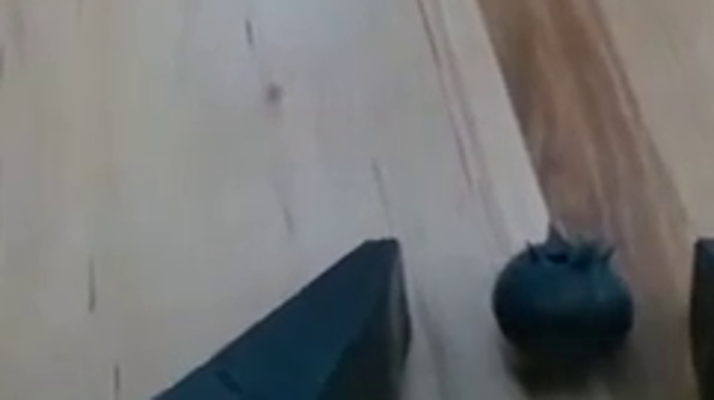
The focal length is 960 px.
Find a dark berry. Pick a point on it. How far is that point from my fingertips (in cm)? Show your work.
Where the fingertips would meet: at (550, 284), depth ≈ 10.9 cm
Dark berry: at (561, 297), depth ≈ 10.2 cm
Forward = object depth - fingertip depth = 10.2 - 10.9 = -0.7 cm
Right of the fingertips ≈ 0.1 cm
Down from the fingertips ≈ 0.0 cm
Straight-line distance = sqrt(forward^2 + right^2 + down^2) = sqrt((-0.7)^2 + 0.1^2 + 0.0^2) = 0.7 cm
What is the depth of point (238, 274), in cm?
11.3
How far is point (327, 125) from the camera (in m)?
0.125
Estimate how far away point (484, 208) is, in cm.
11.9
